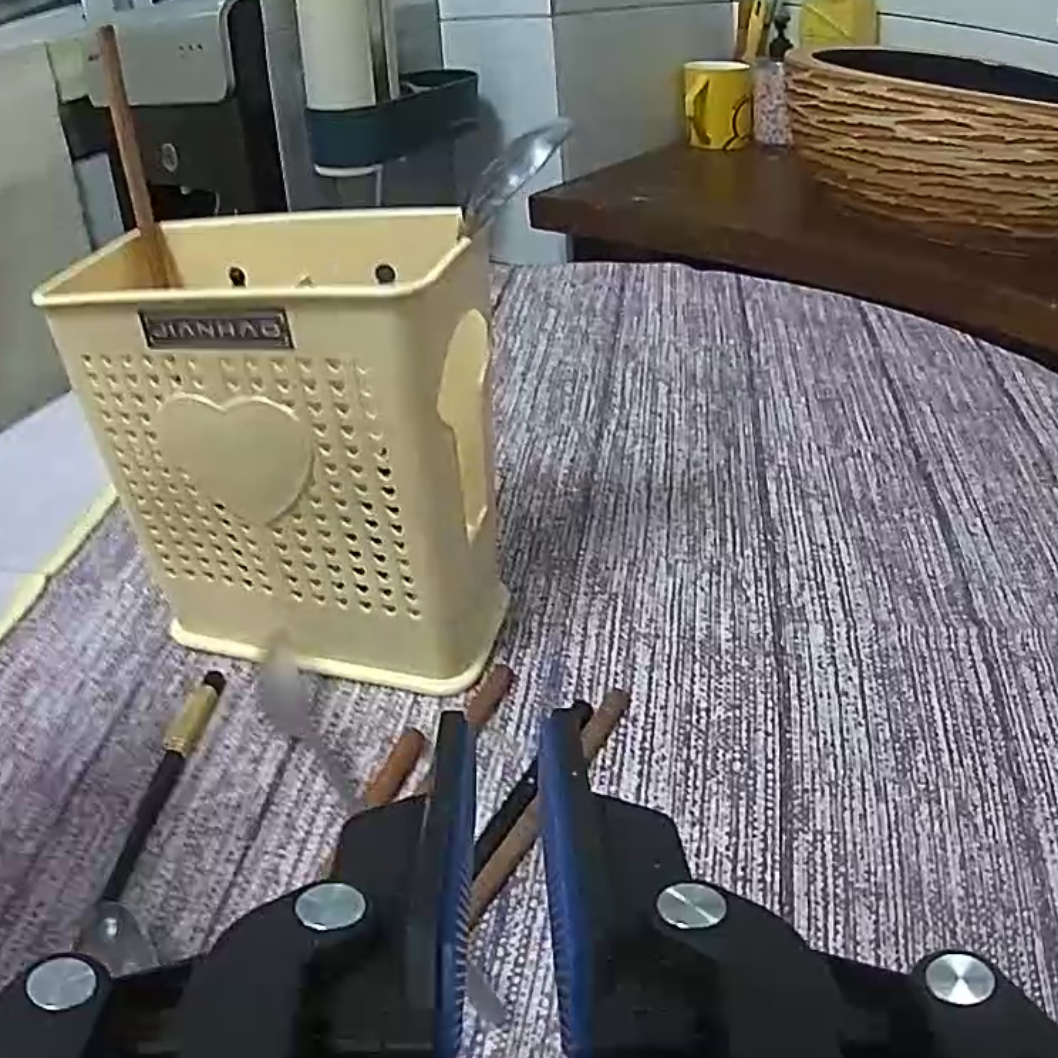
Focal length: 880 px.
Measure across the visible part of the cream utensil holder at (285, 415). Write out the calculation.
Actual span ≈ 15.1 cm
Opposite edges: (258, 217), (281, 636)
Span in the image = √((281 − 258)² + (636 − 217)²) = 420 px
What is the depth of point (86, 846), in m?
0.257
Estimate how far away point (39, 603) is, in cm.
36.5
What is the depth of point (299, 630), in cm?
31.1
